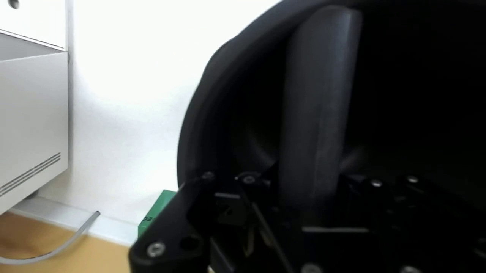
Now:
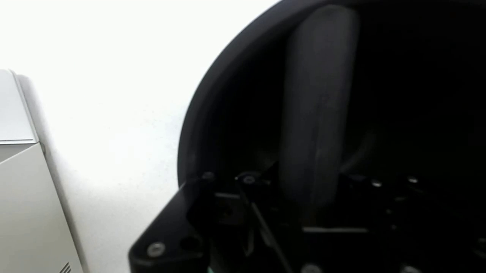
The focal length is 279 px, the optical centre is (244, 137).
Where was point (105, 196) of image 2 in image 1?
[104, 111]
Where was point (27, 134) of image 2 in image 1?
[61, 42]
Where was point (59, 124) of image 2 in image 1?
[86, 43]
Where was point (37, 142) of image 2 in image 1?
[66, 51]
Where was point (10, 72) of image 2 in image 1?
out of view
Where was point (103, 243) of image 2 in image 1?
[90, 148]
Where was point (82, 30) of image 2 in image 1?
out of view
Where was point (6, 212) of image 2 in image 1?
[30, 94]
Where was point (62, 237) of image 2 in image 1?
[61, 132]
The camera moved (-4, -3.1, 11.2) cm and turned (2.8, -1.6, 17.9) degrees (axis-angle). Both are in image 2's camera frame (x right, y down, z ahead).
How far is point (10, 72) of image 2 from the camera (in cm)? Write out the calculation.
Same point in image 1: out of view, so can't triangulate
Depth ≈ 34.4 cm
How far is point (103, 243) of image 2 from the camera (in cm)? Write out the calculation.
Same point in image 1: (90, 148)
Lens distortion: small
With the camera's turn undone = (90, 148) rotated by (-2.8, 1.6, -17.9) degrees = (112, 207)
Shift in y = 207 - 243 = -36 px
Pixels from centre = 207 - 137 = 70 px
Depth = (focal length * move down - pixels from centre * move ahead) / shift = (279 * (-3.1) - 70 * 11.2) / (-36) = (-864.9 - 784) / (-36) = -1648.9 / (-36) = 45.8 cm
